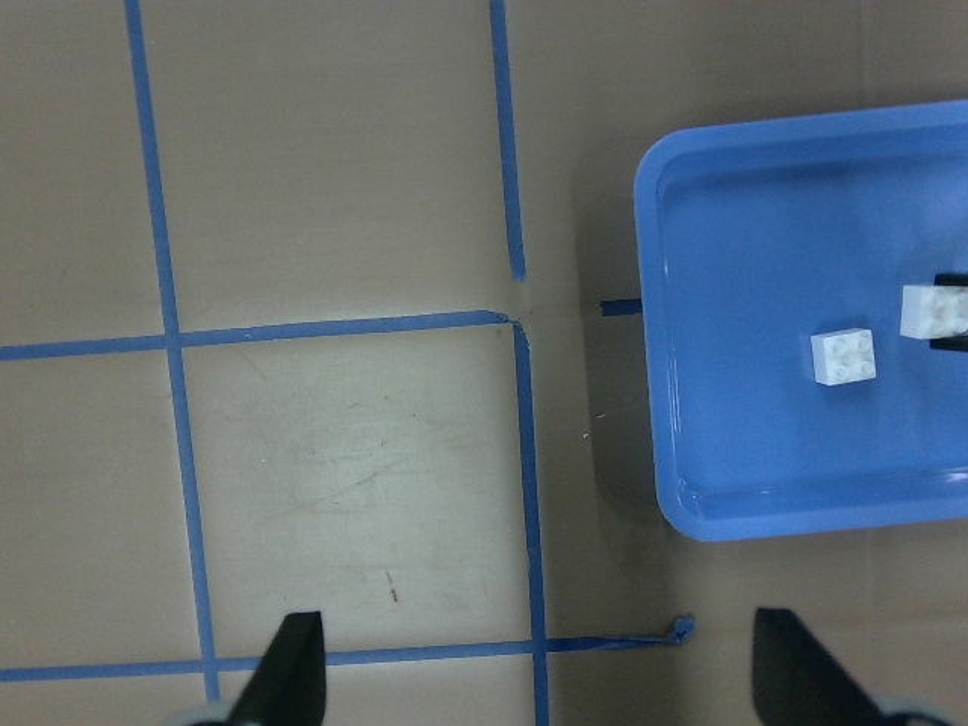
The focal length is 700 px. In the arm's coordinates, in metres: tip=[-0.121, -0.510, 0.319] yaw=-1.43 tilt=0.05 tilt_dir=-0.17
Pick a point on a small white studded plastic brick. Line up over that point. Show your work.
Small white studded plastic brick: pixel (841, 351)
Where the gripper would land: (502, 418)
Error right in the picture ≈ 0.223 m
Error up in the picture ≈ 0.042 m
Picture right, in the arm's axes = (cos(yaw), sin(yaw)) = (cos(-1.43), sin(-1.43)) = (0.140, -0.990)
Picture up, in the arm's axes = (-sin(yaw), cos(yaw)) = (0.990, 0.140)
Move = error right · picture right + error up · picture up = 0.223 · (0.140, -0.990) + 0.042 · (0.990, 0.140) = (0.073, -0.215) m
Target = tip + move = (-0.121, -0.510) + (0.073, -0.215) = (-0.048, -0.725) m
Length of the move = √(0.073² + (-0.215)²) = 0.227 m
Already lined up (within 0.02 m)? 0.227 ≥ 0.02, so no
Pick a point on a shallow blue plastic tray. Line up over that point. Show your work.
Shallow blue plastic tray: pixel (784, 230)
Where the gripper would land: (502, 418)
Error right in the picture ≈ 0.192 m
Error up in the picture ≈ 0.124 m
Picture right, in the arm's axes = (cos(yaw), sin(yaw)) = (cos(-1.43), sin(-1.43)) = (0.140, -0.990)
Picture up, in the arm's axes = (-sin(yaw), cos(yaw)) = (0.990, 0.140)
Move = error right · picture right + error up · picture up = 0.192 · (0.140, -0.990) + 0.124 · (0.990, 0.140) = (0.150, -0.173) m
Target = tip + move = (-0.121, -0.510) + (0.150, -0.173) = (0.029, -0.683) m
Length of the move = √(0.150² + (-0.173)²) = 0.229 m
Already lined up (within 0.02 m)? 0.229 ≥ 0.02, so no
